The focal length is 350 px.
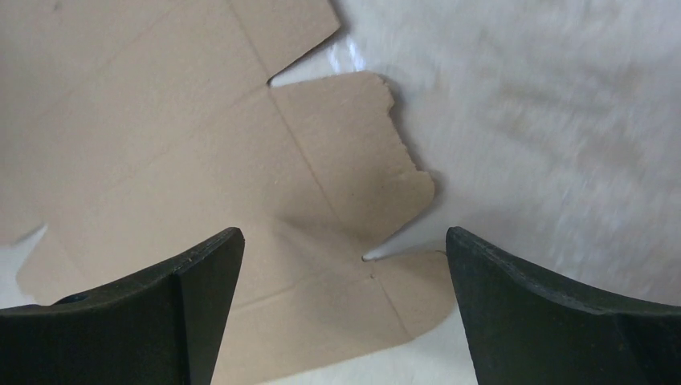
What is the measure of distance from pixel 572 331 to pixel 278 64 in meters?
0.14

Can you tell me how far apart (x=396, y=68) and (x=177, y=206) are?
13.0 cm

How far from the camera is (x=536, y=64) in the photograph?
126mm

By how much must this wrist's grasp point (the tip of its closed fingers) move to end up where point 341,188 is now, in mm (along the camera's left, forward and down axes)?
(1, 10, -19)

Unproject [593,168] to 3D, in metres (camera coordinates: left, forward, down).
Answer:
(-0.095, 0.133, -0.011)

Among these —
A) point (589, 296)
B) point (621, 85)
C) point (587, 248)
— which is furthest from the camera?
point (587, 248)

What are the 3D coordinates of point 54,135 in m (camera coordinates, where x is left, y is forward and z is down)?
(0.159, 0.187, -0.034)

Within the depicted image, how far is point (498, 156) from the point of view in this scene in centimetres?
13.9

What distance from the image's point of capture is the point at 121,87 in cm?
16.9

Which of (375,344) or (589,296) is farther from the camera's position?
(375,344)

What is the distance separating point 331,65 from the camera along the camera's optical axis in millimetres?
143

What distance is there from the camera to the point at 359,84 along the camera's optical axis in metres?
0.14

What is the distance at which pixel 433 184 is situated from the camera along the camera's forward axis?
149mm

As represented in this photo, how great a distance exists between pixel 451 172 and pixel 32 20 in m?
0.21

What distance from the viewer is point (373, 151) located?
150 mm

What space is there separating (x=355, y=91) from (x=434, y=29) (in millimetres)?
38

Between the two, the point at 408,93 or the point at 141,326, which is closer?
the point at 141,326

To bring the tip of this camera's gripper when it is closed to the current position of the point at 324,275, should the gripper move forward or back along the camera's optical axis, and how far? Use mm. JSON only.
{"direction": "forward", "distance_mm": 26}

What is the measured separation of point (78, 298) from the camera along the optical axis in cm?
7.7

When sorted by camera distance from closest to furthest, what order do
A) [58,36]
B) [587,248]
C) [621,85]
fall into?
[621,85], [587,248], [58,36]

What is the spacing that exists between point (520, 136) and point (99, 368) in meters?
0.14

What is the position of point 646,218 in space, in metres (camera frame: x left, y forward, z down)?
(-0.116, 0.134, 0.008)

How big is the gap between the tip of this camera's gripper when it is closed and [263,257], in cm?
5.4

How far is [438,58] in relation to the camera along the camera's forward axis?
5.24 inches

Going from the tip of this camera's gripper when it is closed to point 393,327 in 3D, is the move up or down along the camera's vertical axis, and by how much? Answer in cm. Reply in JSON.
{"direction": "down", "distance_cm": 5.0}

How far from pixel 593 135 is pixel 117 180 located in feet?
0.74

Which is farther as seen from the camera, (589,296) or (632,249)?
(632,249)
